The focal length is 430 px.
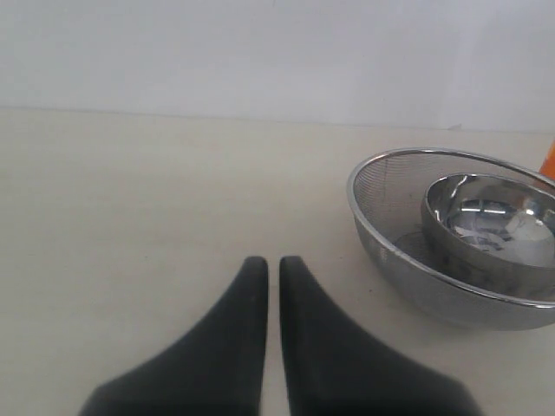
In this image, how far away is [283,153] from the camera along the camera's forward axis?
57.7 cm

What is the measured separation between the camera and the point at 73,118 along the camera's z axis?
0.643 meters

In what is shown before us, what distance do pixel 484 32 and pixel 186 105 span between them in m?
0.452

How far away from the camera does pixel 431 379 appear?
0.182 feet

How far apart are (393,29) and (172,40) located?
12.49 inches

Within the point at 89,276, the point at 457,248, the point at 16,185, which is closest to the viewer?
the point at 457,248

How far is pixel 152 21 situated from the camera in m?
0.604

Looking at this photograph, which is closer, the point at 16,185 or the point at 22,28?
the point at 16,185

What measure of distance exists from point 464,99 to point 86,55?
57.6 centimetres

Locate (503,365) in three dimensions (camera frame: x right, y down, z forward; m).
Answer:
(0.158, 0.122, 0.298)

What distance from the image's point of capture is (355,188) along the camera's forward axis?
0.324 meters

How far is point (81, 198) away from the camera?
44.9cm

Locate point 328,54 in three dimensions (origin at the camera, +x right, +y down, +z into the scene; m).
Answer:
(0.078, -0.199, 0.631)

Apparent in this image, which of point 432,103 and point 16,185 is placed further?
point 432,103

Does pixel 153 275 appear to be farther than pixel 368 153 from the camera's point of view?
No

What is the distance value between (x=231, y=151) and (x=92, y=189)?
0.606 feet

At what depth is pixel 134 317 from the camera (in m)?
0.315

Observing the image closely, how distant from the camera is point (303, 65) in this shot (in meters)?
0.640

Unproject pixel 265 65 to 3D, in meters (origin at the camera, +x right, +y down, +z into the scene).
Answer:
(-0.015, -0.185, 0.639)

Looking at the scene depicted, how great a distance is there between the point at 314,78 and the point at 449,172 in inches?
12.92

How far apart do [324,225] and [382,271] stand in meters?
0.145

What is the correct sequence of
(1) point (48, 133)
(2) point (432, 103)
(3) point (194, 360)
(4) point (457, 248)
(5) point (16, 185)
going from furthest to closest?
(2) point (432, 103)
(1) point (48, 133)
(5) point (16, 185)
(4) point (457, 248)
(3) point (194, 360)

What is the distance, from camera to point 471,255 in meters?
0.274
